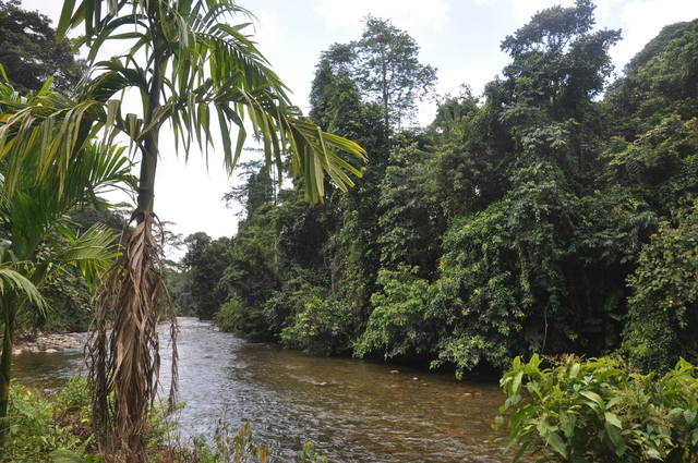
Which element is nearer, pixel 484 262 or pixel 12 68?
pixel 484 262

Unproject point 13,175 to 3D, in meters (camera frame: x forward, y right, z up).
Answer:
(2.10, -1.70, 0.28)

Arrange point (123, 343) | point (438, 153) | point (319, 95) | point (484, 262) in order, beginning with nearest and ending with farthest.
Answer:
1. point (123, 343)
2. point (484, 262)
3. point (438, 153)
4. point (319, 95)

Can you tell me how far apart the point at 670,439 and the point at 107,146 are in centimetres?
348

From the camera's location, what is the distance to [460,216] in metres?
11.8

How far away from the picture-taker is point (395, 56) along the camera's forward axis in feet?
62.2

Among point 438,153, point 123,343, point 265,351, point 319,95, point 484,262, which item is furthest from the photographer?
point 319,95

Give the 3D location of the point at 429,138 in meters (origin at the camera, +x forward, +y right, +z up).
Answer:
(15.28, 2.95, 3.41)

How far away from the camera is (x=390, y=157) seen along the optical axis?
1463 cm

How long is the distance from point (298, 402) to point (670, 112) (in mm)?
11075

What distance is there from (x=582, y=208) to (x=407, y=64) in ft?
40.2

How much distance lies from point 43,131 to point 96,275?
5.55ft

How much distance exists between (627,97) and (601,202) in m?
4.57

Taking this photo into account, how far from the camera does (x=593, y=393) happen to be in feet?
7.53

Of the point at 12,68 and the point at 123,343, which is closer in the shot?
the point at 123,343

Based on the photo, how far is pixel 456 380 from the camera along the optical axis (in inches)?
398

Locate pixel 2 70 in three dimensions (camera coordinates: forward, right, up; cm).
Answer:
(300, -250, 117)

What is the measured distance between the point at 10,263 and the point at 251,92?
1.89 meters

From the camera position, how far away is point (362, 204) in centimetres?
1484

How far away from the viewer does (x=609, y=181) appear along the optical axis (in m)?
9.98

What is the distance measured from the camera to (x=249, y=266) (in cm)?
2191

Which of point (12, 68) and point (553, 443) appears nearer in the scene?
point (553, 443)

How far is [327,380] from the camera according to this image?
10.4 metres
